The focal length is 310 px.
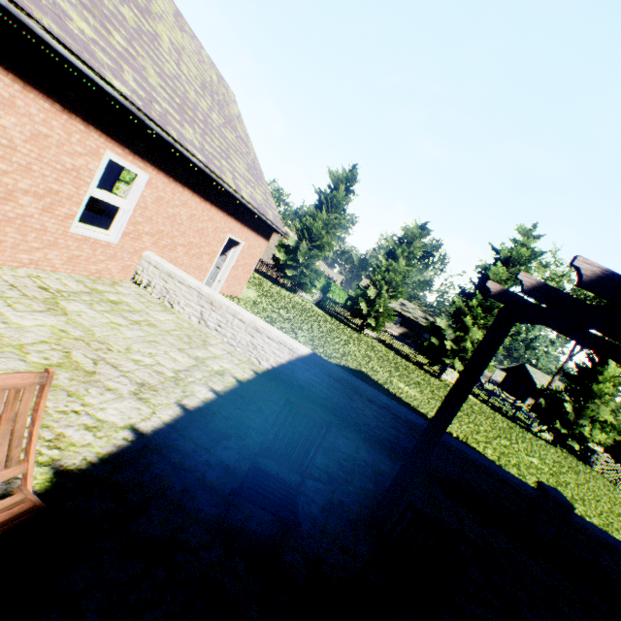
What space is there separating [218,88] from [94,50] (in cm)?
845

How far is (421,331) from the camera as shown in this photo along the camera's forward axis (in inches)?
1921

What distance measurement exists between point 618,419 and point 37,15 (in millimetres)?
32451

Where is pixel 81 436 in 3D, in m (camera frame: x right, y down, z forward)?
(-2.07, 1.13, 2.79)

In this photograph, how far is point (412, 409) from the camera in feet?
34.1

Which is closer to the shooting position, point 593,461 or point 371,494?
point 371,494

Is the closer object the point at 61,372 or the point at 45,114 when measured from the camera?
the point at 61,372

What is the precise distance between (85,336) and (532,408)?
29965mm

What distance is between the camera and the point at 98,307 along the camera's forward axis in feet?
17.5

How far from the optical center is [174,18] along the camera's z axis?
30.9 ft

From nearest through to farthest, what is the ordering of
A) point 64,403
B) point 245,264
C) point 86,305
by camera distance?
point 64,403
point 86,305
point 245,264

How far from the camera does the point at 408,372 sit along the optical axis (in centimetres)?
1905

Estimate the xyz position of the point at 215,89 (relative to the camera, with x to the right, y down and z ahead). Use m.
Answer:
(-3.41, -7.96, 11.20)

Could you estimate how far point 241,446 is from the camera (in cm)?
385

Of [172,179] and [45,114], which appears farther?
[172,179]

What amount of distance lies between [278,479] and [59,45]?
5.92 meters

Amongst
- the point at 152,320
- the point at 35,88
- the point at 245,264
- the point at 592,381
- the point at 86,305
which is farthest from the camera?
the point at 592,381

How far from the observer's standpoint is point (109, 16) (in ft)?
17.9

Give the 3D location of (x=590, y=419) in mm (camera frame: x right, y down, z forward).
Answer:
(20539, 8009, 22781)

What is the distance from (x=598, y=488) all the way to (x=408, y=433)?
16.9 meters

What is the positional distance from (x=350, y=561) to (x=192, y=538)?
1.62 meters

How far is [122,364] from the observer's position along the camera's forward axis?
4156 mm

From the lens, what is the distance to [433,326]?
25250mm
